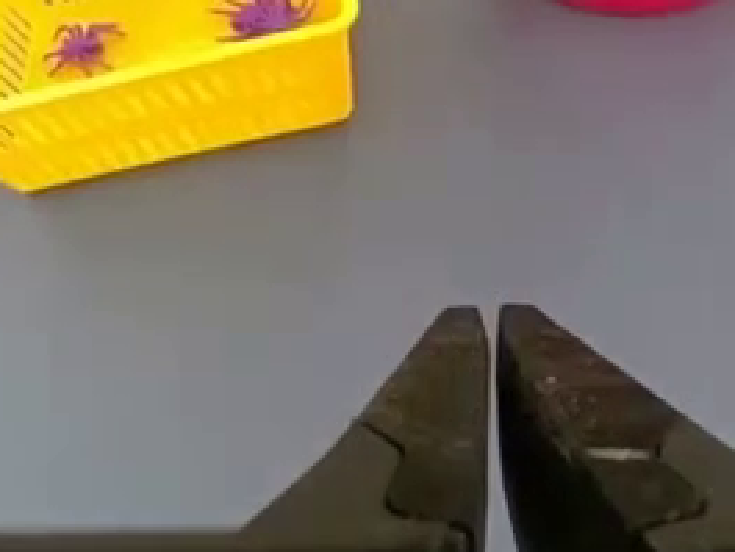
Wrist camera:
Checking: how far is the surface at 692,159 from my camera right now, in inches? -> 10.8 in.
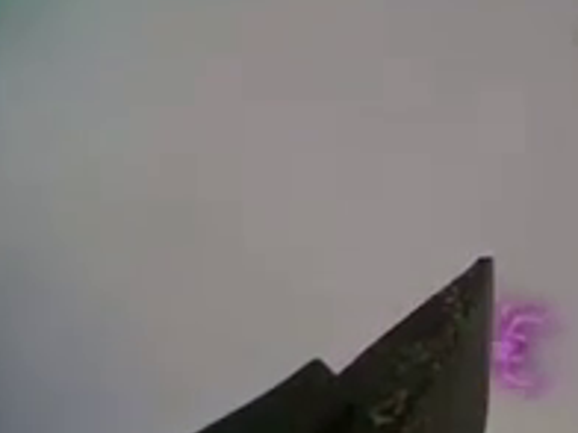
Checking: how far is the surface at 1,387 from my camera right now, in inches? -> 12.0 in.
